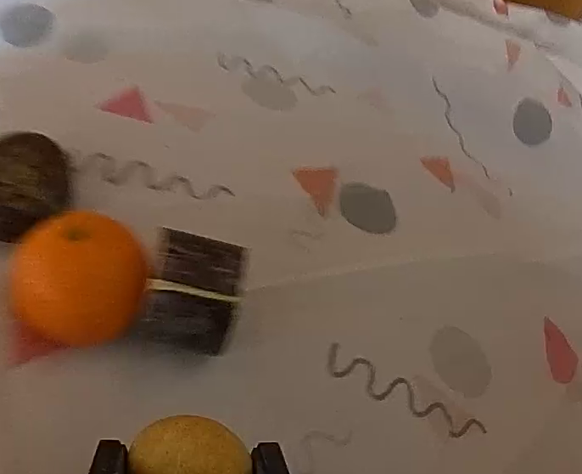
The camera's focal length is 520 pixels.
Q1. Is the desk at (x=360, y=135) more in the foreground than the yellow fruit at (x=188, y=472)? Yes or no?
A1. No.

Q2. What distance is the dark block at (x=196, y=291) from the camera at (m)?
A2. The camera is separated from the dark block at (x=196, y=291) by 0.141 m.

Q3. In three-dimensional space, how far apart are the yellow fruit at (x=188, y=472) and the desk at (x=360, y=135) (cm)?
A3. The straight-line distance between the yellow fruit at (x=188, y=472) and the desk at (x=360, y=135) is 21.3 cm.

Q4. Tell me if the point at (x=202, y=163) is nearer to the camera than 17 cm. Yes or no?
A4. No.

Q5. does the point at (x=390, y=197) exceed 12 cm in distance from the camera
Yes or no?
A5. Yes.

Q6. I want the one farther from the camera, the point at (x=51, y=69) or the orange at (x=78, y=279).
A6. Comparing how far the point at (x=51, y=69) and the orange at (x=78, y=279) are from the camera, the farther is the point at (x=51, y=69).

